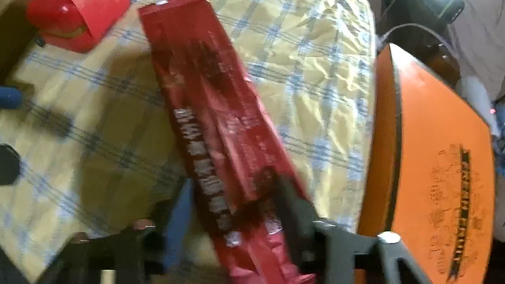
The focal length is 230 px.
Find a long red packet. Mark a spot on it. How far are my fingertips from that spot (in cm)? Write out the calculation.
Where the fingertips would meet: pixel (234, 185), depth ≈ 12.9 cm
Long red packet: pixel (229, 142), depth ≈ 13.0 cm
Forward = object depth - fingertip depth = 13.0 - 12.9 = 0.1 cm
Right of the fingertips ≈ -0.3 cm
Down from the fingertips ≈ -2.6 cm
Straight-line distance = √(forward² + right² + down²) = √(0.1² + (-0.3)² + (-2.6)²) = 2.6 cm
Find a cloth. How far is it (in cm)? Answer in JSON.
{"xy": [92, 135], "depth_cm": 13.6}
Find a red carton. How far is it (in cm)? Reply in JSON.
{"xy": [80, 3], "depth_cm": 12.3}
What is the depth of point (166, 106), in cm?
13.6
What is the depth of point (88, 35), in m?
0.146
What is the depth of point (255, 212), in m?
0.115
